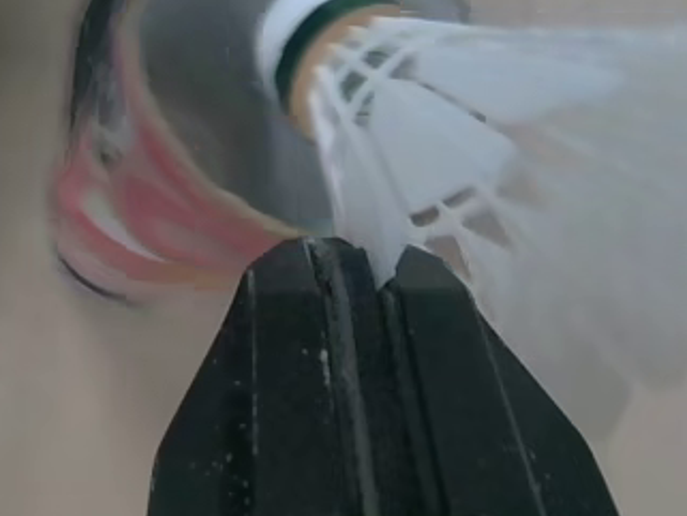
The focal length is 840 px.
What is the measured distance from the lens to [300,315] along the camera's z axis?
0.240ft

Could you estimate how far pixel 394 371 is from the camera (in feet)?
0.229

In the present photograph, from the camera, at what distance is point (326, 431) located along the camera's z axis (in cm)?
6.3

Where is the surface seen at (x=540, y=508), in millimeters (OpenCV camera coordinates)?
(14, 18, 62)

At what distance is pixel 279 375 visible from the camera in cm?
6.7

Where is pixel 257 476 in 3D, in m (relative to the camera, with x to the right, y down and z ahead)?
(-0.006, 0.015, 0.060)

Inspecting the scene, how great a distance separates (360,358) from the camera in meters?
0.070

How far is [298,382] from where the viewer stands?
0.218ft

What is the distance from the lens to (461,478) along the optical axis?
0.201 feet

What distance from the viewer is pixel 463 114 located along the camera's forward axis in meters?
0.115

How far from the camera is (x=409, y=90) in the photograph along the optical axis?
11.7cm
